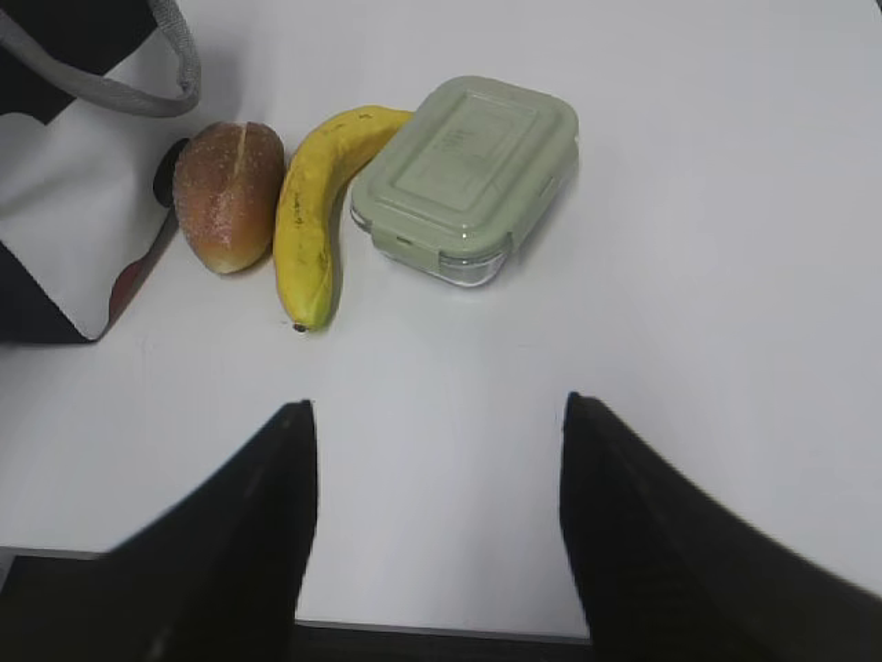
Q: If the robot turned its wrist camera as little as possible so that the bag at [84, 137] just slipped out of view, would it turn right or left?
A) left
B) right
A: B) right
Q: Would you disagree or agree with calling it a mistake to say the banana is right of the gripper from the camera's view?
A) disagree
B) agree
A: B) agree
